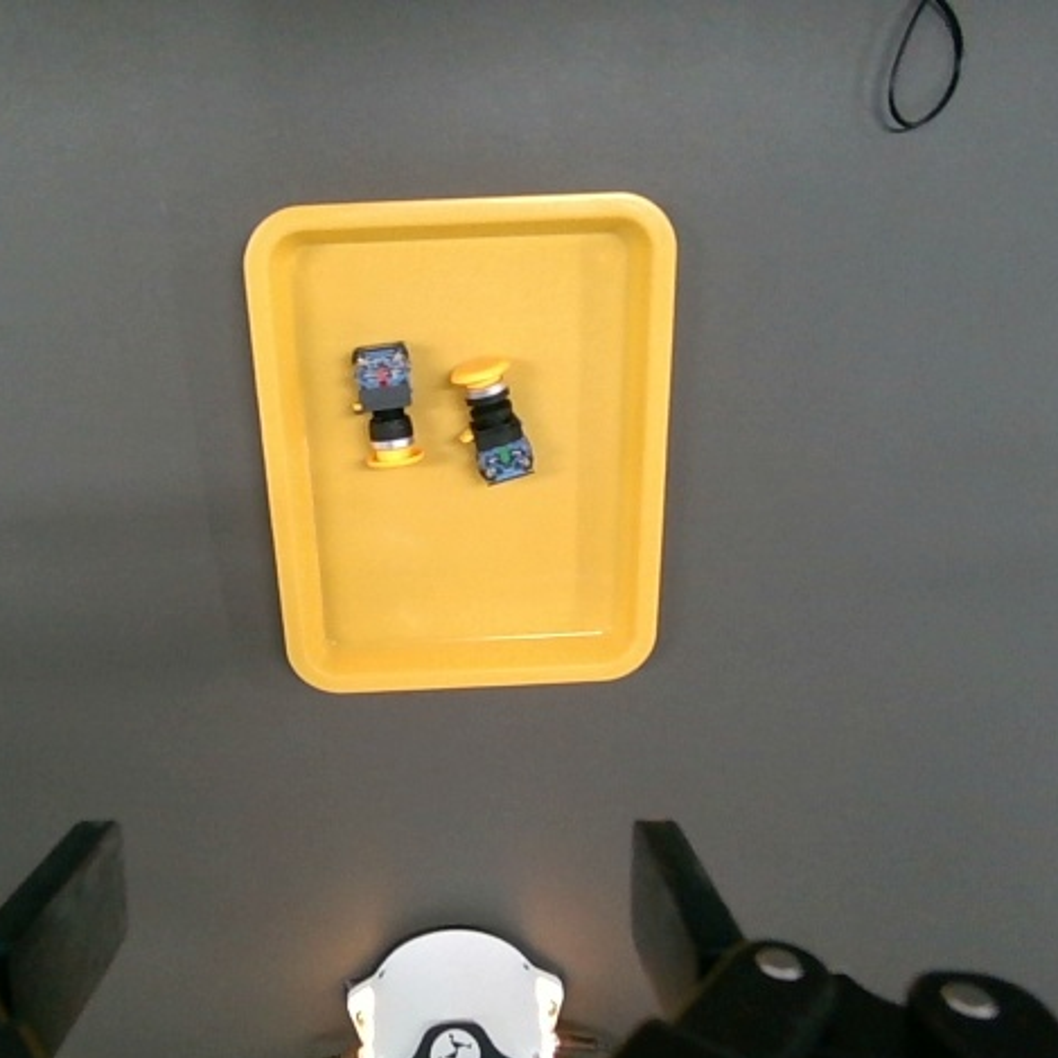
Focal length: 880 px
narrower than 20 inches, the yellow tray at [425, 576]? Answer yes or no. yes
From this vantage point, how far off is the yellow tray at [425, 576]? 25.1 inches
